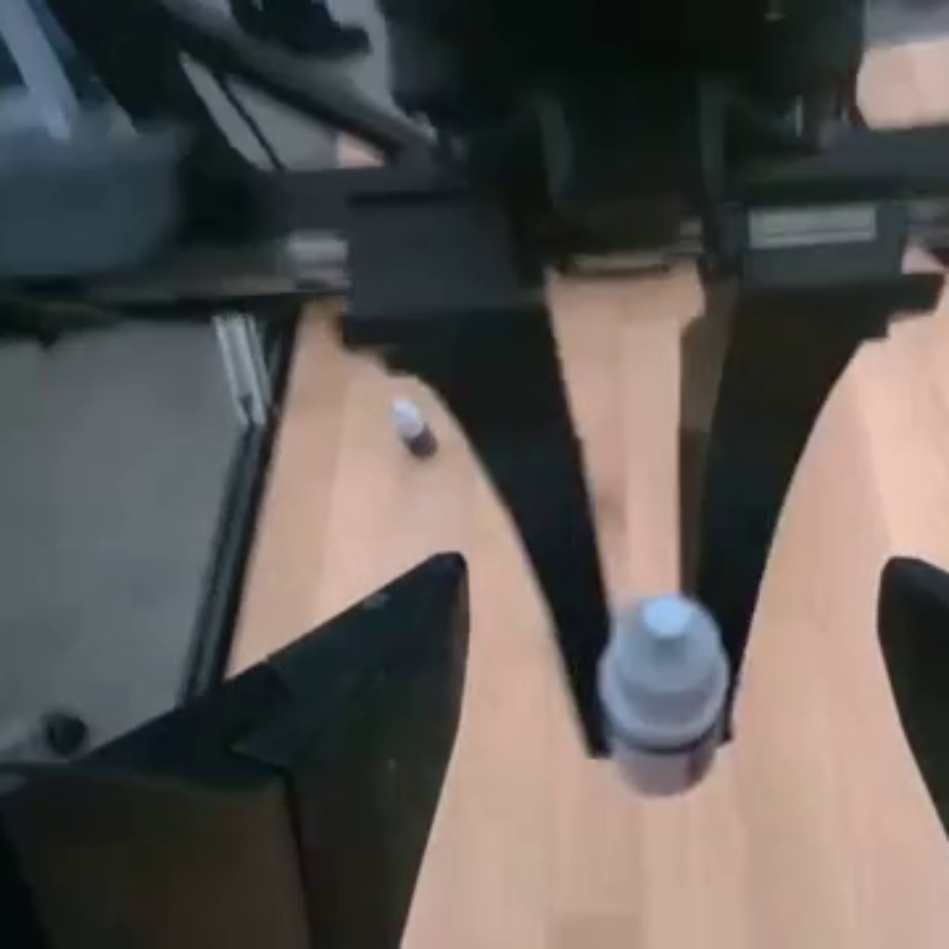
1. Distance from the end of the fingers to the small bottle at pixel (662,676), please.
0.3 inches
